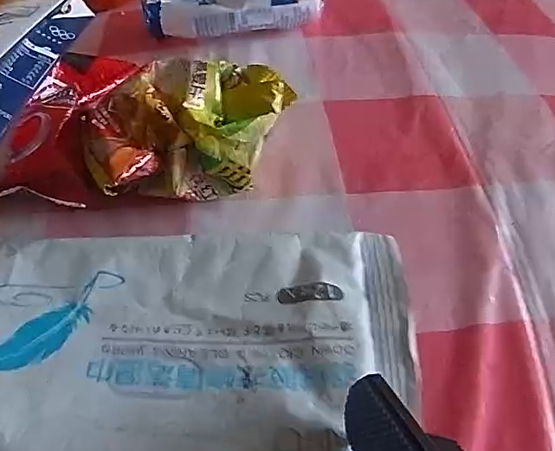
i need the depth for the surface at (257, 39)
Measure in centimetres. 26.5 cm.
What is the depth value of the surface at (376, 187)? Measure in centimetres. 19.3 cm.
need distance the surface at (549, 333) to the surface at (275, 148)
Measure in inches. 4.8 in.
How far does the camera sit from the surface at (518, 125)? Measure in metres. 0.217 m.
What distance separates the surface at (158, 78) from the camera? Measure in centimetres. 17.6 cm.
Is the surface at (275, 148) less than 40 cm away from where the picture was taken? Yes.
